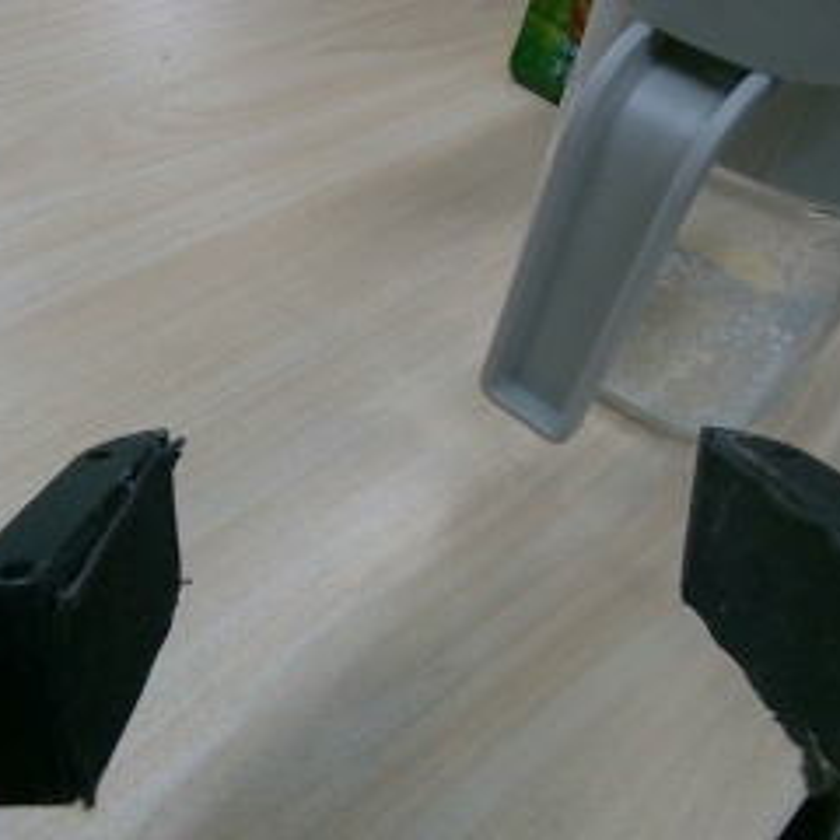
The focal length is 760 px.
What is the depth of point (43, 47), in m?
0.269
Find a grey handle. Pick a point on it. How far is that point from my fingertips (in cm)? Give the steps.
Where the fingertips would meet: at (439, 470), depth ≈ 11.4 cm
Grey handle: at (666, 99), depth ≈ 11.4 cm
Forward = object depth - fingertip depth = 11.4 - 11.4 = 0.0 cm
Right of the fingertips ≈ 3.5 cm
Down from the fingertips ≈ -5.6 cm
Straight-line distance = √(forward² + right² + down²) = √(0.0² + 3.5² + (-5.6)²) = 6.6 cm
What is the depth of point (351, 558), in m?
0.156
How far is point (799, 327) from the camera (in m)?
0.155
